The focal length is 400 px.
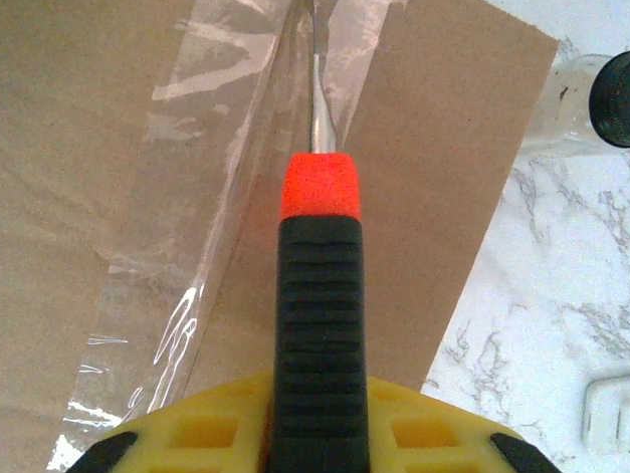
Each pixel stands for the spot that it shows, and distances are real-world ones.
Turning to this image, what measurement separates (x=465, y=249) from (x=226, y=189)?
0.062 meters

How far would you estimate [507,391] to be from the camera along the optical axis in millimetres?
313

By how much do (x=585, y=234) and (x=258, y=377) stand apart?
1.013 ft

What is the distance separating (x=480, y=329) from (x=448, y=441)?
0.857 ft

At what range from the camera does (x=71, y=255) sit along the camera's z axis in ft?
0.292

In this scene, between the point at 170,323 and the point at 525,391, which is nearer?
the point at 170,323

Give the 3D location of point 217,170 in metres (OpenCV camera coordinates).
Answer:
(-0.022, -0.015, 0.090)

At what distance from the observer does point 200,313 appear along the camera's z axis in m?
0.093

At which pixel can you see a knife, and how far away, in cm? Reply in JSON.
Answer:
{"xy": [316, 329], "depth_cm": 6.0}

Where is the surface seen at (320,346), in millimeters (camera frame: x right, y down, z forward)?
(1, 17, 59)

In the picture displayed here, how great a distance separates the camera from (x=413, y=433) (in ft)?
0.232

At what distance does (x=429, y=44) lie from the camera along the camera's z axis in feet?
0.301

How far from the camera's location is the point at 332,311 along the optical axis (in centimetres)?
6.1

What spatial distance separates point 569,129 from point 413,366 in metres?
0.158

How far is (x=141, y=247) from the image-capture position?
0.295ft

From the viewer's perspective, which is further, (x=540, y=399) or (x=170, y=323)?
(x=540, y=399)

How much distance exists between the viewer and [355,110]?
0.091 m

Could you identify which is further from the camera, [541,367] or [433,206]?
[541,367]
